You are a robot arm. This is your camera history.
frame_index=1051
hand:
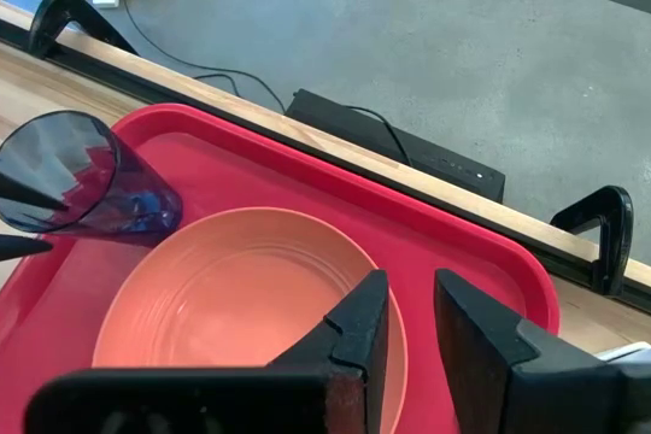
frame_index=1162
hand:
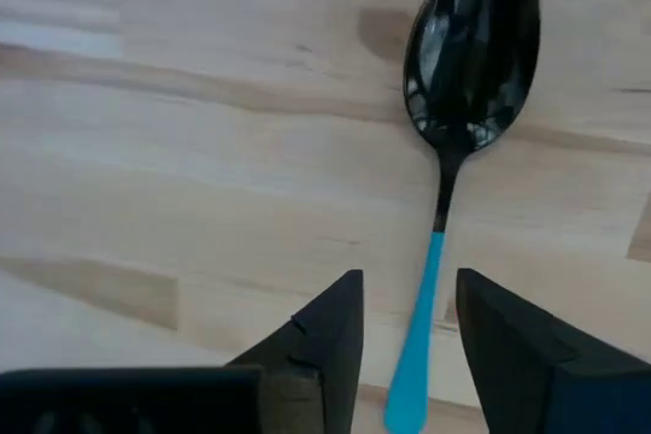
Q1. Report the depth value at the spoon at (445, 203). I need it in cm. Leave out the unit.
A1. 15.7

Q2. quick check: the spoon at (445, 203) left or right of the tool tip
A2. right

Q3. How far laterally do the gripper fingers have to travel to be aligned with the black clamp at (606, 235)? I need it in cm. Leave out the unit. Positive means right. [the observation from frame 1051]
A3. +18.8

